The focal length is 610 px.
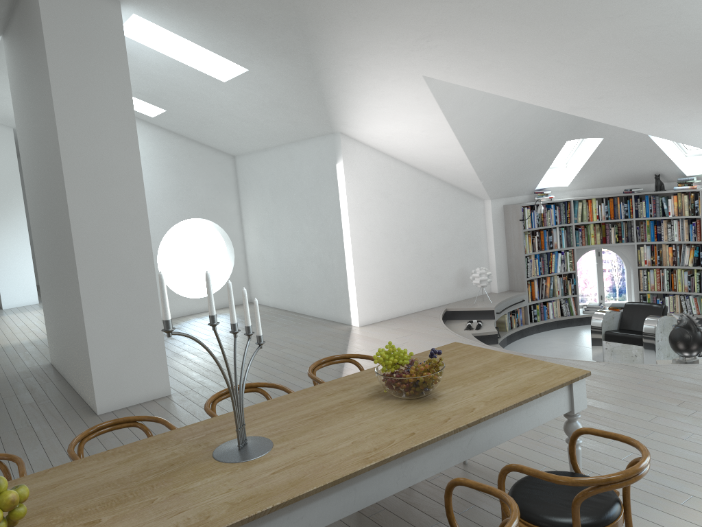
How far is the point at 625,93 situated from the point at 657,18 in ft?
3.77

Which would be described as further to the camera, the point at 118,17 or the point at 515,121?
the point at 515,121

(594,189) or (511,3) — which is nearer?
(511,3)

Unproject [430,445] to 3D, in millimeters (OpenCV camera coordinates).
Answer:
(347, 869, 2638)

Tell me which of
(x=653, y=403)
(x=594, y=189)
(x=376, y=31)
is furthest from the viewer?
(x=594, y=189)

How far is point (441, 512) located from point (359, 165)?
538 centimetres

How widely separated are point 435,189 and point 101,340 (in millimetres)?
5136

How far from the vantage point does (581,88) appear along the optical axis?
5.24 meters

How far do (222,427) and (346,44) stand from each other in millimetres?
3752

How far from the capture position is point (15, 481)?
8.44 feet

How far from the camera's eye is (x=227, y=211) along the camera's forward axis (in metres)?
10.7

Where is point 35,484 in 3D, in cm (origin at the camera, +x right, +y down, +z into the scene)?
(-131, 99, 252)

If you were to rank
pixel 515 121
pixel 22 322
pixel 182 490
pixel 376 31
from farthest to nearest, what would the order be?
pixel 22 322
pixel 515 121
pixel 376 31
pixel 182 490

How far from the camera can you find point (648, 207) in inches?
369

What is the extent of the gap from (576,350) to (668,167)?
312 cm

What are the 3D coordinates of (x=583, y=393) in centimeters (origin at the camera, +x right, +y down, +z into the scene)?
(124, 79, 324)

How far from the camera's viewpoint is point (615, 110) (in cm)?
549

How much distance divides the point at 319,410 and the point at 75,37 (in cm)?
435

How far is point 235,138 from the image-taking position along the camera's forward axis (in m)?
9.51

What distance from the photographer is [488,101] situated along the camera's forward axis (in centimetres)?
668

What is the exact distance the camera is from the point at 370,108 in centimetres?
687

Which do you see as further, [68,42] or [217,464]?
[68,42]

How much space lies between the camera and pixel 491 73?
17.6ft
